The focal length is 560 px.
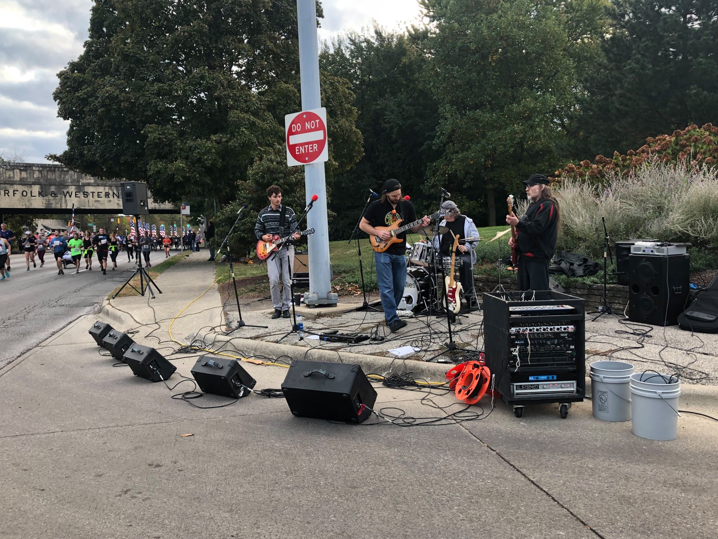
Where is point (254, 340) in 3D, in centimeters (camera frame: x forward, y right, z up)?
(805, -150, -102)

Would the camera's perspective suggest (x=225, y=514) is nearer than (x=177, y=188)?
Yes

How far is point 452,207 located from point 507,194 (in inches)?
1231

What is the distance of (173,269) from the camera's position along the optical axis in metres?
23.9

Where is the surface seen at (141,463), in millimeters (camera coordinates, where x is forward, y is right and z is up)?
(4134, -1603, -1428)

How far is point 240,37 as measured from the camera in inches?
1028

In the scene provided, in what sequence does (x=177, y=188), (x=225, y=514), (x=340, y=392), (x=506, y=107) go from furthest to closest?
1. (x=506, y=107)
2. (x=177, y=188)
3. (x=340, y=392)
4. (x=225, y=514)

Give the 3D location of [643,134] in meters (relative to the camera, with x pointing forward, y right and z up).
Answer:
(26.39, 13.31, 6.30)

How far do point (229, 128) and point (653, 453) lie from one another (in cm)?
2266

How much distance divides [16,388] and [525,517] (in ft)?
19.3

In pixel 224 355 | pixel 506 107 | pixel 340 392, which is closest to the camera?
pixel 340 392

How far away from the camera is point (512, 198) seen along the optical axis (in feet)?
22.2

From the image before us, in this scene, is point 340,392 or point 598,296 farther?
point 598,296

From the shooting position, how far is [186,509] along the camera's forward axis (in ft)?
11.1

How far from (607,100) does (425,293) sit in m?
22.1

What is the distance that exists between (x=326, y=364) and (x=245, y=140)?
20.2 m

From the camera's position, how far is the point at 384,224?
825 cm

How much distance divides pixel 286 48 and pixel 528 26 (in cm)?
1556

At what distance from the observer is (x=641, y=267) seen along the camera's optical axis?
7.73 m

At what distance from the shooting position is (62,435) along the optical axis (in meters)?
4.79

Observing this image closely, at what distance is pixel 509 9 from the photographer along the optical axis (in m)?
34.1

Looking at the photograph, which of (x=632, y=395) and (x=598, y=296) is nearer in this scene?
(x=632, y=395)

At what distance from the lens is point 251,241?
60.5 ft
